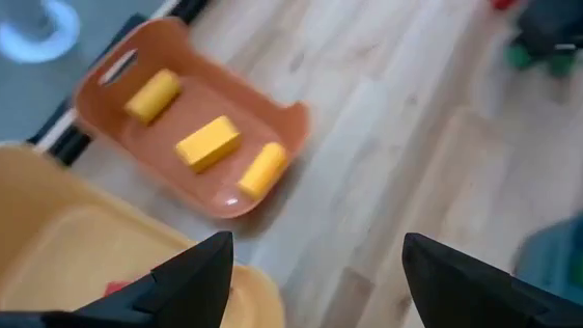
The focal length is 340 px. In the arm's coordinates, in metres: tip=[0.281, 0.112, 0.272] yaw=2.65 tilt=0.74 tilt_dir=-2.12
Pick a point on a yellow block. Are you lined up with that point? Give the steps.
Yellow block: pixel (215, 140)
Where the gripper would land if lowered vertically: (287, 303)
Error right in the picture ≈ -0.081 m
Error up in the picture ≈ 0.162 m
Picture right, in the arm's axes = (cos(yaw), sin(yaw)) = (cos(2.65), sin(2.65)) = (-0.882, 0.472)
Picture up, in the arm's axes = (-sin(yaw), cos(yaw)) = (-0.472, -0.882)
Move = error right * picture right + error up * picture up = -0.081 * (-0.882, 0.472) + 0.162 * (-0.472, -0.882) = (-0.005, -0.181) m
Goal = tip + move = (0.281, 0.112) + (-0.005, -0.181) = (0.276, -0.069) m
Distance to move = sqrt((-0.005)^2 + (-0.181)^2) = 0.181 m
Lined up (within 0.02 m)? 0.181 >= 0.02, so no
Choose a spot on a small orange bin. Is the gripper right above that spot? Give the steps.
Small orange bin: pixel (217, 94)
Where the gripper would land if lowered vertically: (287, 303)
Error right in the picture ≈ -0.086 m
Error up in the picture ≈ 0.232 m
Picture right, in the arm's axes = (cos(yaw), sin(yaw)) = (cos(2.65), sin(2.65)) = (-0.882, 0.472)
Picture up, in the arm's axes = (-sin(yaw), cos(yaw)) = (-0.472, -0.882)
Move = error right * picture right + error up * picture up = -0.086 * (-0.882, 0.472) + 0.232 * (-0.472, -0.882) = (-0.034, -0.245) m
Goal = tip + move = (0.281, 0.112) + (-0.034, -0.245) = (0.247, -0.133) m
Distance to move = sqrt((-0.034)^2 + (-0.245)^2) = 0.247 m
Lined up (within 0.02 m)? 0.247 >= 0.02, so no
